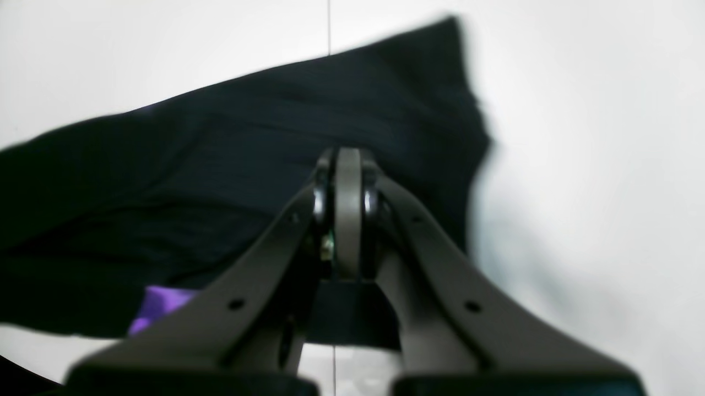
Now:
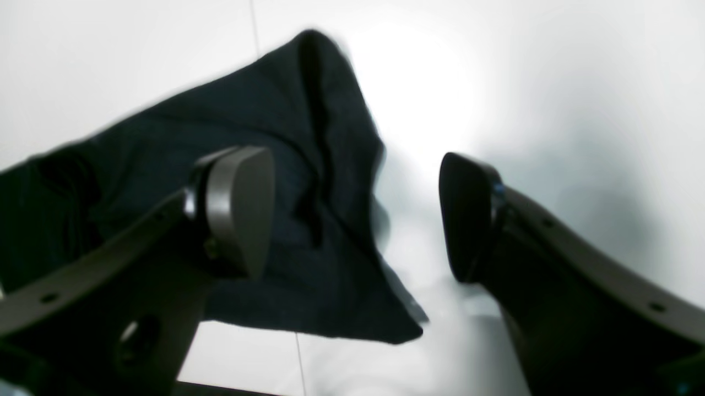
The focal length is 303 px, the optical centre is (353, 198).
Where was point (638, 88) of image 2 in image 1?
out of view
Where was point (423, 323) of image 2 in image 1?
hidden
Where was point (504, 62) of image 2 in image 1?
[583, 80]
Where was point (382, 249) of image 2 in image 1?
hidden
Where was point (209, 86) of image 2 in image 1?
[271, 70]
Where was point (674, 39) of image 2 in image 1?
out of view
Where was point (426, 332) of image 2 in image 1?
hidden
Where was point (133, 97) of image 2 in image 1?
[175, 75]
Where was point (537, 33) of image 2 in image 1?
[614, 58]
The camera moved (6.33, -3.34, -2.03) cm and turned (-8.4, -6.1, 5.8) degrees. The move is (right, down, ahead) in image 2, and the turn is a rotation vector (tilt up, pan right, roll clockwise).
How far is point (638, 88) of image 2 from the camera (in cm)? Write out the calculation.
Match in image 1: out of view, so can't triangulate
Estimated depth ≈ 15.8 cm
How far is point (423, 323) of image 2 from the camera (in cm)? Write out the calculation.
Match in image 1: hidden, so can't triangulate
Estimated depth ≈ 21.2 cm
